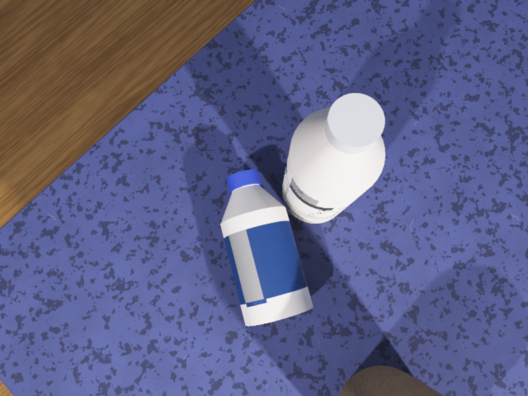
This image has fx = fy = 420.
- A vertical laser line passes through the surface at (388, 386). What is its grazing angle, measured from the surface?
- 1 deg
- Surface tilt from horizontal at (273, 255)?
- 15 deg
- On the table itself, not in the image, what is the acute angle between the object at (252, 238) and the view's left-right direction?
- 75 deg
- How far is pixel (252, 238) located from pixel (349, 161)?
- 12.7 cm
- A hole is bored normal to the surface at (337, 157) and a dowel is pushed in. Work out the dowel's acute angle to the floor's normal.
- 65 deg
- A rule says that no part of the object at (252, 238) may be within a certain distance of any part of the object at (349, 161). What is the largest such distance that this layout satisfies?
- 0.5 cm
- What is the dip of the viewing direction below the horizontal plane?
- 80 deg
